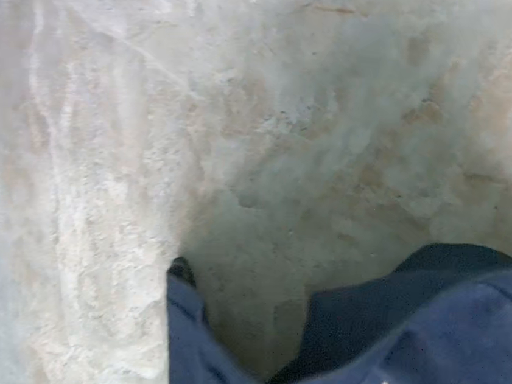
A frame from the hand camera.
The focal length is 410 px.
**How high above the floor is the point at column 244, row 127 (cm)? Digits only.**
0.0

